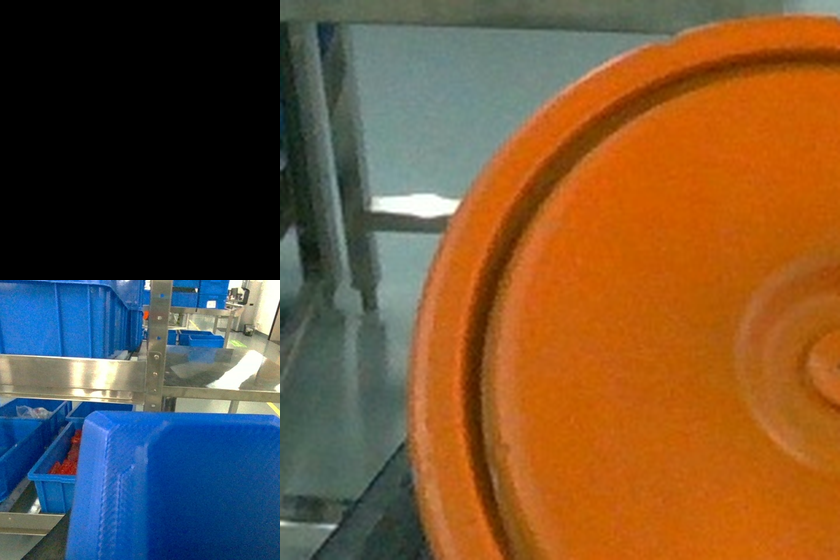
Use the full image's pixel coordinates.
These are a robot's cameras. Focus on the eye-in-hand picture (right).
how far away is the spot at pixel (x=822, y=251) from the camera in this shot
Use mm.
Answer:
Around 67 millimetres
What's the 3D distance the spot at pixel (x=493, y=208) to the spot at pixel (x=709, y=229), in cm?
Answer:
Around 1.3 centimetres
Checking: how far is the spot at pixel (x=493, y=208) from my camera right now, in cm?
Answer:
Around 6.7 centimetres
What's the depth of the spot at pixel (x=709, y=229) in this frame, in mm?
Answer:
Around 67 millimetres
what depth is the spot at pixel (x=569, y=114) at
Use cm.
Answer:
Around 6.8 centimetres
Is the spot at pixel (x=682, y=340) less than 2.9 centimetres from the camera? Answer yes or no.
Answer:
No
